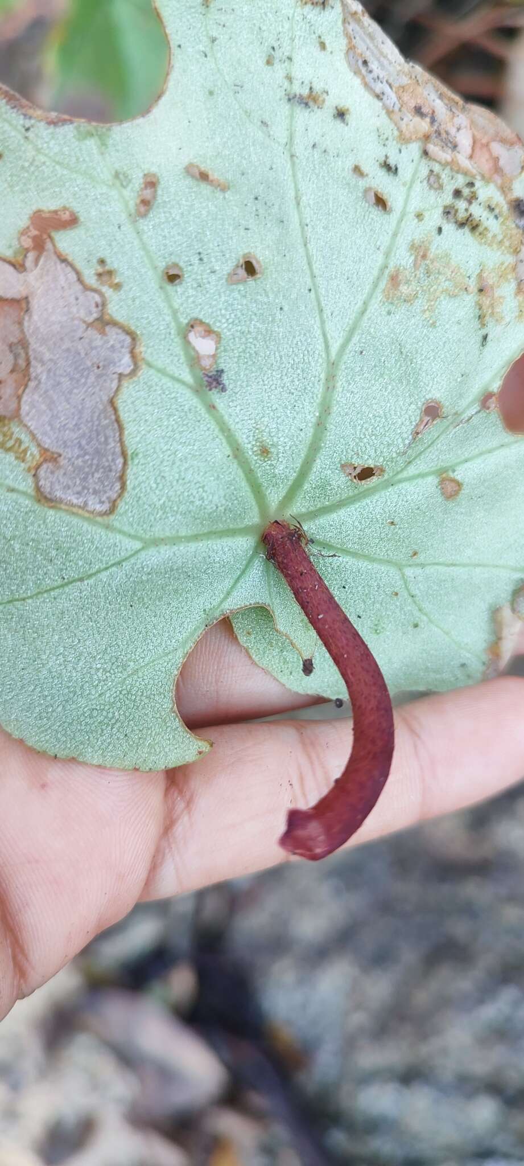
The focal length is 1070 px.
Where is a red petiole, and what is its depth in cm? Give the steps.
Position in the image: (362, 696)
Edges: (300, 528), (351, 836)
Size in pixels = √((351 - 300)² + (836 - 528)²) = 312 px
Physical size ≈ 3.9 cm
Distance from the camera = focal length · physical size / size in pixels = 1070 · 3.9 / 312 = 13.4 cm
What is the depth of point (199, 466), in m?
0.136
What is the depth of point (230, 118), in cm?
12.8
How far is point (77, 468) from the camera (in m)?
0.132
